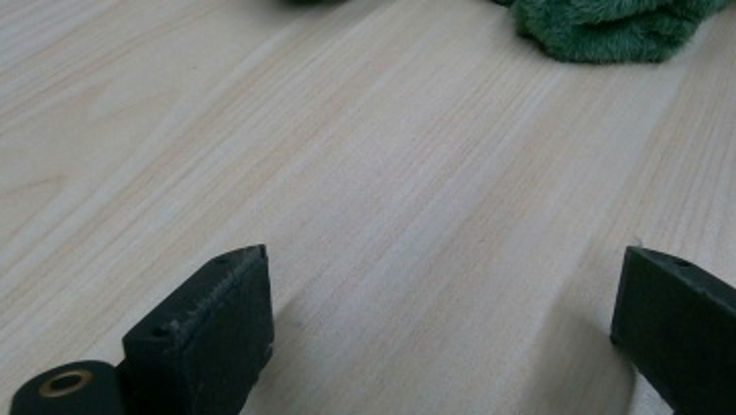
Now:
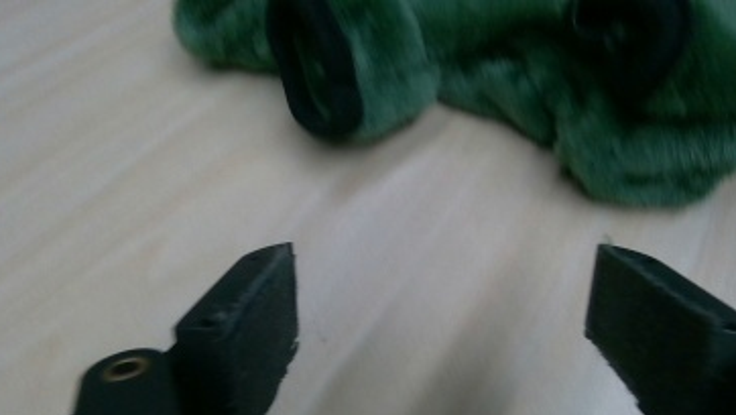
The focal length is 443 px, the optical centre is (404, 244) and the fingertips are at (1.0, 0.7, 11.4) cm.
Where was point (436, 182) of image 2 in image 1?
[394, 34]
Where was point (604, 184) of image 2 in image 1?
[563, 37]
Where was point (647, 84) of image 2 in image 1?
out of view
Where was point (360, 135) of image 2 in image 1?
out of view
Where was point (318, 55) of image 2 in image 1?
out of view
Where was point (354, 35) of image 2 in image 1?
out of view
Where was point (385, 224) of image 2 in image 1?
[337, 70]
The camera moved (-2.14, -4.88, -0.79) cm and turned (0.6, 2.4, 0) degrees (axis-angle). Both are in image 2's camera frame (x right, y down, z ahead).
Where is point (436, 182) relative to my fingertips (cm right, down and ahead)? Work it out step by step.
Match in image 1: (394, 34)
Lens distortion: small
Corrected for the turn = (394, 34) rotated by (-0.6, -2.4, 0) degrees = (376, 39)
Disparity in y = 39 - 182 = -143 px
Pixels from centre = 39 - 244 = -205 px
Depth = (focal length · move down - pixels from centre · move ahead) / disparity = (443 · (-4.88) - (-205) · (-0.79)) / (-143) = (-2161.84 - 161.95) / (-143) = -2323.79 / (-143) = 16.3 cm
Right of the camera = (x - centre x) · depth / focal length = (436 - 404) · 16.3 / 443 = 1.2 cm
Down from the camera = (y - centre y) · depth / focal length = (182 - 244) · 16.3 / 443 = -2.3 cm
From the fingertips = (right, down, depth) - fingertips = (1.2, -2.3, 16.3) - (1.0, 0.7, 11.4) = (0.2, -3.0, 4.9) cm
Is that point where the fingertips would close? no
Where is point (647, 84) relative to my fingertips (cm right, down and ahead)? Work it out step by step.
Match in image 1: out of view, so can't triangulate
Depth ≈ 13.1 cm
Right of the camera = (x - centre x) · depth / focal length = (647 - 404) · 13.1 / 443 = 7.2 cm
Down from the camera = (y - centre y) · depth / focal length = (84 - 244) · 13.1 / 443 = -4.7 cm
From the fingertips = (right, down, depth) - fingertips = (7.2, -4.7, 13.1) - (1.0, 0.7, 11.4) = (6.2, -5.4, 1.7) cm
Is that point where the fingertips would close? no
